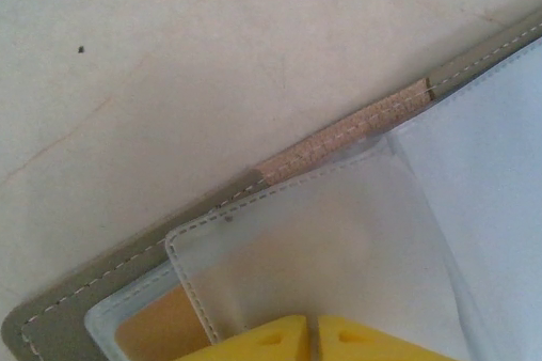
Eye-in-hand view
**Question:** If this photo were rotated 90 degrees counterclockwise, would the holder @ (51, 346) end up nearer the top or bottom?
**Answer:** Bottom

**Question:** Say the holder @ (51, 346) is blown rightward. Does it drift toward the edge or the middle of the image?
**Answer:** The middle

